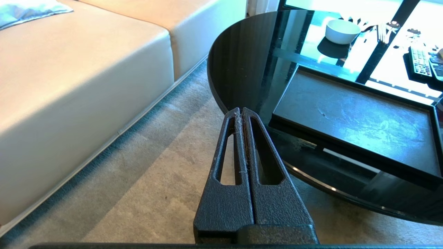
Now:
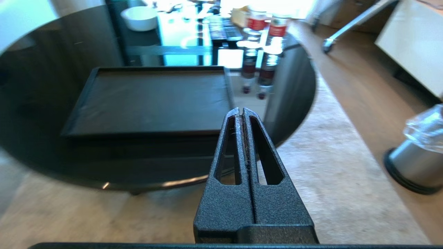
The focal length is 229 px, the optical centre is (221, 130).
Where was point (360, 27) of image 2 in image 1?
out of view
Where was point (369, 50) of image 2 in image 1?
out of view
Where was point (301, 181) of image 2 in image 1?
hidden
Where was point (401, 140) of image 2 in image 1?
out of view
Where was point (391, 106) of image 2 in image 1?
out of view
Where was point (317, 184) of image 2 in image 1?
hidden
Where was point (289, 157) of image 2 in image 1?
hidden
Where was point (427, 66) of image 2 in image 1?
out of view
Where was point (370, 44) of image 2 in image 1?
out of view
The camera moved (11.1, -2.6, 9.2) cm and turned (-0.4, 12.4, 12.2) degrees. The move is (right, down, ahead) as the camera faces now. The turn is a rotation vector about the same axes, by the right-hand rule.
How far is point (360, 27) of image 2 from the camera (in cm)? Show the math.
Same point in image 1: out of view, so can't triangulate
Depth ≈ 196.8 cm
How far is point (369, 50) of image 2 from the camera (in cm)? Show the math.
Same point in image 1: out of view, so can't triangulate
Depth ≈ 176.4 cm
